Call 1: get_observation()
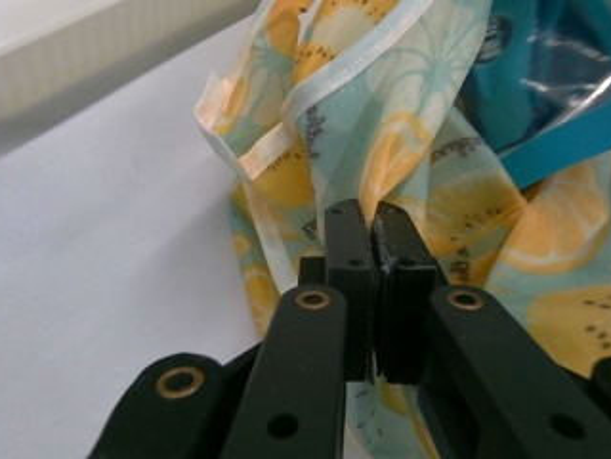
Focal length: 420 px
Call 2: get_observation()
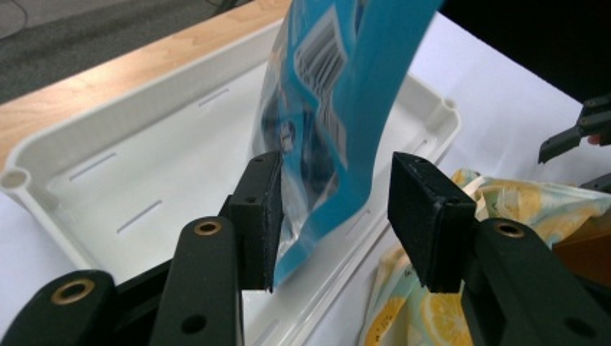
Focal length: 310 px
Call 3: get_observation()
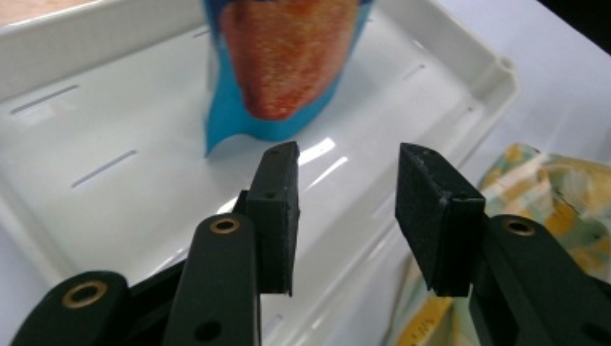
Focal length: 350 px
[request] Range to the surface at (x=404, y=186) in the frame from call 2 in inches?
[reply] Measured from the camera, the surface at (x=404, y=186) in the frame from call 2 is 3.8 inches away.
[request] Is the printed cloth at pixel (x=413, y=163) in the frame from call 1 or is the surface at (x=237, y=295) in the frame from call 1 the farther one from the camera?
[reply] Between the printed cloth at pixel (x=413, y=163) in the frame from call 1 and the surface at (x=237, y=295) in the frame from call 1, the greater distance from the camera belongs to the surface at (x=237, y=295) in the frame from call 1.
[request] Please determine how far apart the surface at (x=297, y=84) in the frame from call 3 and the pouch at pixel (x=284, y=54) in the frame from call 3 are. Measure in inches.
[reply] The Euclidean distance from the surface at (x=297, y=84) in the frame from call 3 to the pouch at pixel (x=284, y=54) in the frame from call 3 measures 1.0 inches.
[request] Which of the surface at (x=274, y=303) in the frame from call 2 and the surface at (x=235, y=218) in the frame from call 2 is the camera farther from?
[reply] Comparing the surface at (x=235, y=218) in the frame from call 2 and the surface at (x=274, y=303) in the frame from call 2, the more distant object is the surface at (x=274, y=303) in the frame from call 2.
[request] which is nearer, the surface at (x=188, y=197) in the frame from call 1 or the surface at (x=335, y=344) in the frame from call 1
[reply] Comparing the surface at (x=188, y=197) in the frame from call 1 and the surface at (x=335, y=344) in the frame from call 1, the smaller distance from the camera belongs to the surface at (x=335, y=344) in the frame from call 1.
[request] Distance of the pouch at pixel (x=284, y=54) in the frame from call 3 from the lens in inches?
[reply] The estimated depth of the pouch at pixel (x=284, y=54) in the frame from call 3 from the camera is 6.0 inches.
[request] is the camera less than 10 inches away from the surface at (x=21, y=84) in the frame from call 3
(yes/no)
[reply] Yes
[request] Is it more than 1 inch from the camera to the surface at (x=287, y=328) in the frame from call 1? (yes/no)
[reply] Yes
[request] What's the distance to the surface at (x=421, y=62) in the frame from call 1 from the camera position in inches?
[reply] The surface at (x=421, y=62) in the frame from call 1 lies at roughly 4.0 inches from the camera.
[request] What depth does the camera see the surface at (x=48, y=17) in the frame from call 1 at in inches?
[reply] The distance from the camera to the surface at (x=48, y=17) in the frame from call 1 comes out to 7.6 inches.
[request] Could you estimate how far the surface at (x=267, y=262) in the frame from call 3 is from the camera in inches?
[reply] The picture puts the surface at (x=267, y=262) in the frame from call 3 at a depth of 3.1 inches.
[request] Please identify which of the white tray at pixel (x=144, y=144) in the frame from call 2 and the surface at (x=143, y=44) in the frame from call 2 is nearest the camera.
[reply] Between the white tray at pixel (x=144, y=144) in the frame from call 2 and the surface at (x=143, y=44) in the frame from call 2, the one more in the foreground is the white tray at pixel (x=144, y=144) in the frame from call 2.
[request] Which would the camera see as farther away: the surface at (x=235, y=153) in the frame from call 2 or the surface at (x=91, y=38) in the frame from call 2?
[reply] For the surface at (x=235, y=153) in the frame from call 2 versus the surface at (x=91, y=38) in the frame from call 2, the deeper object is the surface at (x=91, y=38) in the frame from call 2.
